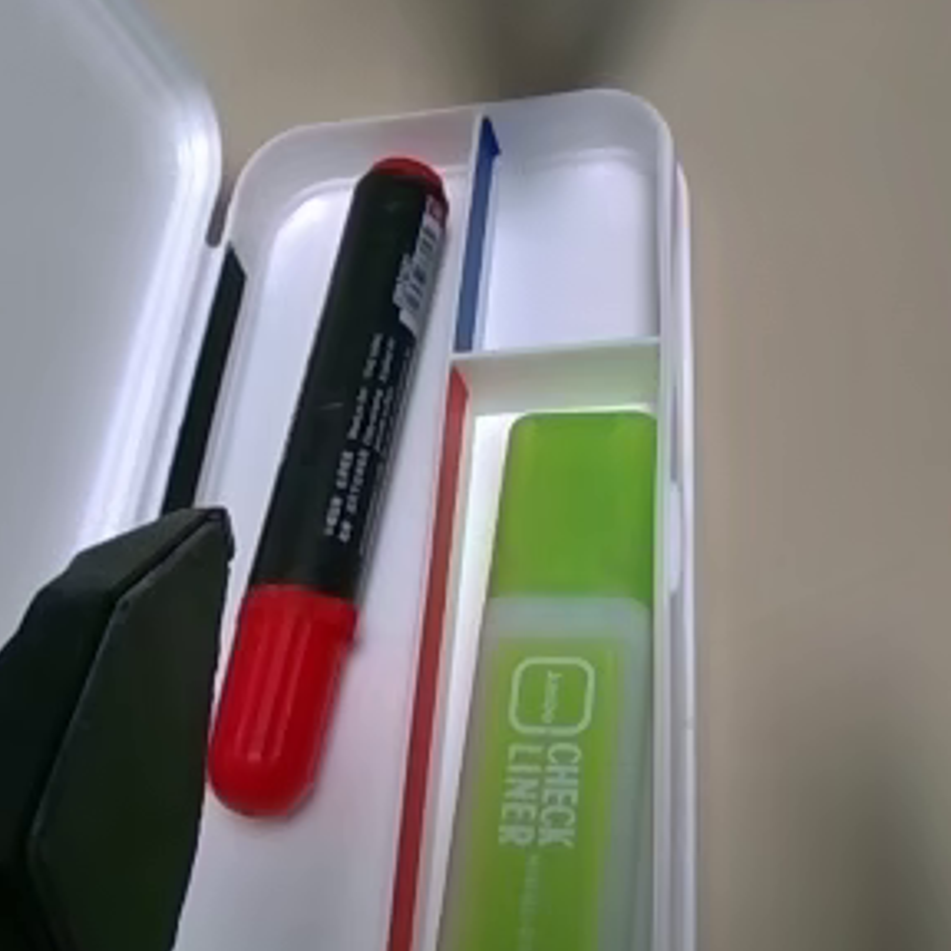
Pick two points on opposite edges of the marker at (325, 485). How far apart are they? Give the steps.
Real size ≈ 1.6 cm
Endpoints: (280, 475), (379, 499)
Size in the image = √((379 − 280)² + (499 − 475)²) = 102 px
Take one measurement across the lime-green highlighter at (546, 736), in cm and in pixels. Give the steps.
Real size ≈ 2.5 cm
Endpoints: (471, 734), (649, 740)
Size in the image = √((649 − 471)² + (740 − 734)²) = 178 px
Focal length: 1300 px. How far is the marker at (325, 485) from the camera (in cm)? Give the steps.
Distance from the camera = focal length × real size ÷ size in the image = 1300 × 1.6 ÷ 102 = 20.4 cm
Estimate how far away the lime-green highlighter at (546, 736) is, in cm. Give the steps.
Distance from the camera = focal length × real size ÷ size in the image = 1300 × 2.5 ÷ 178 = 18.3 cm
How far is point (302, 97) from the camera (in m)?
0.286
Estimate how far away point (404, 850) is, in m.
0.183
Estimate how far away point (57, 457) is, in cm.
20.4
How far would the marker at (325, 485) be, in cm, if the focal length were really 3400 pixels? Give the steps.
Distance from the camera = focal length × real size ÷ size in the image = 3400 × 1.6 ÷ 102 = 53.3 cm
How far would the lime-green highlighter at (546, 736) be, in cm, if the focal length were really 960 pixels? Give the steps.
Distance from the camera = focal length × real size ÷ size in the image = 960 × 2.5 ÷ 178 = 13.5 cm
